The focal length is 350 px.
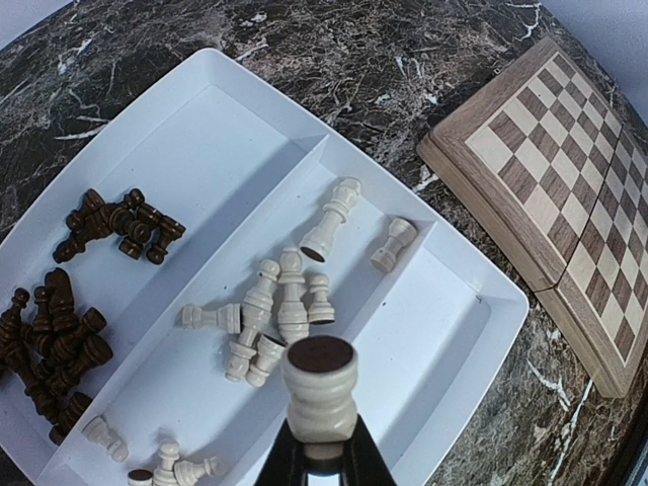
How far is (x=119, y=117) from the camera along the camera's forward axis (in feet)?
0.566

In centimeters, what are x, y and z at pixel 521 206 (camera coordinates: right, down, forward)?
(14.8, -2.8, 21.8)

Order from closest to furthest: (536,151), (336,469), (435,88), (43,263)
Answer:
(336,469) < (43,263) < (536,151) < (435,88)

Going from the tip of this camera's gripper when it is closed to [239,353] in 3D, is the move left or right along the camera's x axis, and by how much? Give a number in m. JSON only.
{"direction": "left", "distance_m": 0.042}

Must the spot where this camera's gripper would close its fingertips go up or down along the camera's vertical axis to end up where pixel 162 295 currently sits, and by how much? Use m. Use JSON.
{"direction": "up", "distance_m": 0.025}

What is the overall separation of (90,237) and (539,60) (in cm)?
43.0

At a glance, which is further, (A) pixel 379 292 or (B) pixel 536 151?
(B) pixel 536 151

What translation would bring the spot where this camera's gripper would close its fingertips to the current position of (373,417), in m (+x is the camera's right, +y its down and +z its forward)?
(0.032, 0.048, 0.094)

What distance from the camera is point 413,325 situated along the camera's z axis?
0.672ft

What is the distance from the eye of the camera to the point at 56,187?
15.8 centimetres

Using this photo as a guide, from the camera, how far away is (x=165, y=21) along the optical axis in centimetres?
24.0

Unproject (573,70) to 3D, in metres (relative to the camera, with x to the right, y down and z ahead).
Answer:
(0.303, -0.204, 0.294)

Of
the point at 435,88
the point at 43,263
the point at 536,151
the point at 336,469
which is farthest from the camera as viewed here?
the point at 435,88

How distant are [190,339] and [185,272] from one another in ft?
0.126

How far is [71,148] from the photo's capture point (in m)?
0.199

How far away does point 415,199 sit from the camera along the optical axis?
18.9 cm

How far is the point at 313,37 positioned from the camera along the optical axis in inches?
10.16

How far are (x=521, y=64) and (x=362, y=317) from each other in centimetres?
29.4

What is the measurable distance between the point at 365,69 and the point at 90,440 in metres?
0.323

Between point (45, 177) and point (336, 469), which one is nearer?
point (336, 469)

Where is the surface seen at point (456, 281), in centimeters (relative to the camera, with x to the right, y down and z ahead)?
(9.3, 2.5, 21.7)

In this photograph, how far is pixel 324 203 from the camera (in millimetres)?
215

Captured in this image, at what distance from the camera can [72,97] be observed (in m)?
0.208

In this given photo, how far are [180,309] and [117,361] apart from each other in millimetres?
55

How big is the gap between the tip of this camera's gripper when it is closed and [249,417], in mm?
101

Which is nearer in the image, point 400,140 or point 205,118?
point 205,118

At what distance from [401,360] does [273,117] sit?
0.172 metres
